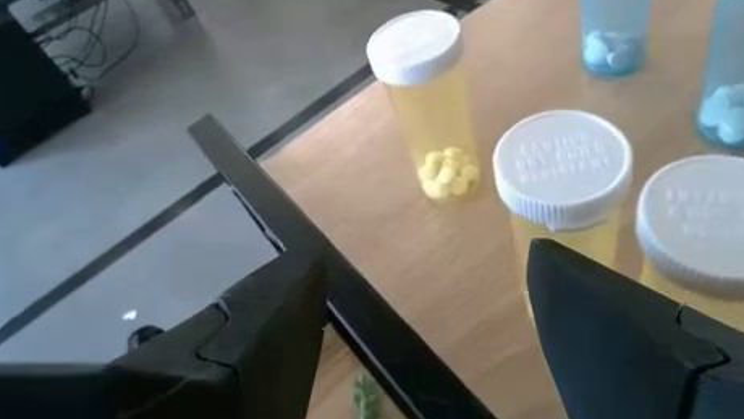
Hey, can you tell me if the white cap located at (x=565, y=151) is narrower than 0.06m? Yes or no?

yes

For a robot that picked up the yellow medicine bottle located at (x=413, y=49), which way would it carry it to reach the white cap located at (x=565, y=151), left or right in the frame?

right

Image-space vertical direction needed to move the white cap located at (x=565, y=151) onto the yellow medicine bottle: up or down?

up

